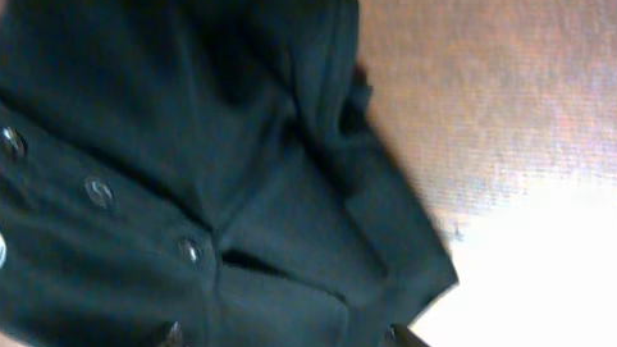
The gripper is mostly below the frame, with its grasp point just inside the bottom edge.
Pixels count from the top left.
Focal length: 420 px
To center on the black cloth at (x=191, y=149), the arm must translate left.
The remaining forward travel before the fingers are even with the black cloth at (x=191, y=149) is 4.1 inches.
